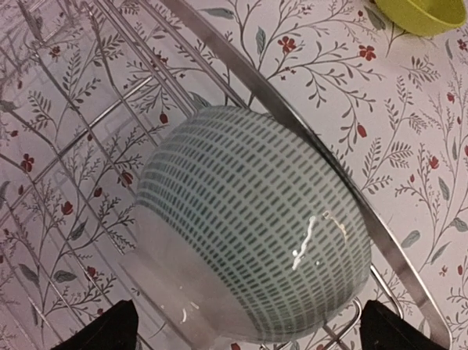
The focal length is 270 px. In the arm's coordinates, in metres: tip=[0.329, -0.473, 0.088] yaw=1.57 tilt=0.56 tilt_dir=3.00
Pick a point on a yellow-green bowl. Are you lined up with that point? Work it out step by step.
Yellow-green bowl: pixel (423, 17)
Going straight down, the gripper lands at: (248, 318)
Error right in the picture ≈ 0.158 m
Error up in the picture ≈ 0.202 m
Picture right, in the arm's axes = (cos(yaw), sin(yaw)) = (cos(1.57), sin(1.57)) = (0.001, 1.000)
Picture up, in the arm's axes = (-sin(yaw), cos(yaw)) = (-1.000, 0.001)
Move = error right × picture right + error up × picture up = 0.158 × (0.001, 1.000) + 0.202 × (-1.000, 0.001) = (-0.202, 0.158) m
Target = tip + move = (0.329, -0.473) + (-0.202, 0.158) = (0.127, -0.315) m
Distance to move = √((-0.202)² + 0.158²) = 0.256 m
Lined up (within 0.02 m)? 0.256 ≥ 0.02, so no
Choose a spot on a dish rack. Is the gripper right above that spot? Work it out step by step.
Dish rack: pixel (98, 11)
Going straight down, the gripper lands at: (248, 318)
Error right in the picture ≈ -0.136 m
Error up in the picture ≈ 0.229 m
Picture right, in the arm's axes = (cos(yaw), sin(yaw)) = (cos(1.57), sin(1.57)) = (0.001, 1.000)
Picture up, in the arm's axes = (-sin(yaw), cos(yaw)) = (-1.000, 0.001)
Move = error right × picture right + error up × picture up = -0.136 × (0.001, 1.000) + 0.229 × (-1.000, 0.001) = (-0.229, -0.136) m
Target = tip + move = (0.329, -0.473) + (-0.229, -0.136) = (0.100, -0.609) m
Distance to move = √((-0.229)² + (-0.136)²) = 0.266 m
Lined up (within 0.02 m)? 0.266 ≥ 0.02, so no
